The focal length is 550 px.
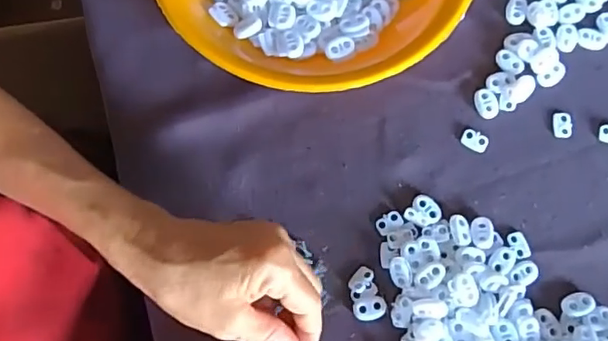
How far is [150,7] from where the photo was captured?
0.43m

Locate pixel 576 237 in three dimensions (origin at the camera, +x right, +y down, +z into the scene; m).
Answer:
(0.194, 0.048, 0.390)

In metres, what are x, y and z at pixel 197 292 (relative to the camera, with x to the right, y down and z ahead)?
(-0.057, 0.065, 0.294)

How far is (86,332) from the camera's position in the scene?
0.37 meters

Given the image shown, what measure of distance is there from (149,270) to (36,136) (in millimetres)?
108

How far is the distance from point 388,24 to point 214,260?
0.23 m

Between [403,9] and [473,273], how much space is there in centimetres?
20.0

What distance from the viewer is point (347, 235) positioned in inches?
15.35

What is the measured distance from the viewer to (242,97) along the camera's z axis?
41.0 centimetres

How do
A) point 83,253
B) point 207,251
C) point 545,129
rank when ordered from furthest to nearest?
point 545,129, point 83,253, point 207,251

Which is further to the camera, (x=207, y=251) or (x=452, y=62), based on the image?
(x=452, y=62)

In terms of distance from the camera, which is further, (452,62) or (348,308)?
(452,62)

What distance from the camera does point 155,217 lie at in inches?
12.30

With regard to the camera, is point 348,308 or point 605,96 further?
point 605,96

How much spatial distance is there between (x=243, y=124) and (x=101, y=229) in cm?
14.1

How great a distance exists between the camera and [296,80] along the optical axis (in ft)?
1.25

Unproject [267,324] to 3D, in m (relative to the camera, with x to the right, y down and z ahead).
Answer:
(-0.021, 0.088, 0.315)

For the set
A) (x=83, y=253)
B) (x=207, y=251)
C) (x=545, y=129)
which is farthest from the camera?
(x=545, y=129)

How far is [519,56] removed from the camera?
0.42 metres

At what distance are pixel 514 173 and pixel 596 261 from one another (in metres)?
0.08

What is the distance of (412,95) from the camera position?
0.41 metres

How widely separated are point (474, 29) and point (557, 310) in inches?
8.44

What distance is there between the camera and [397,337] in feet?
1.21
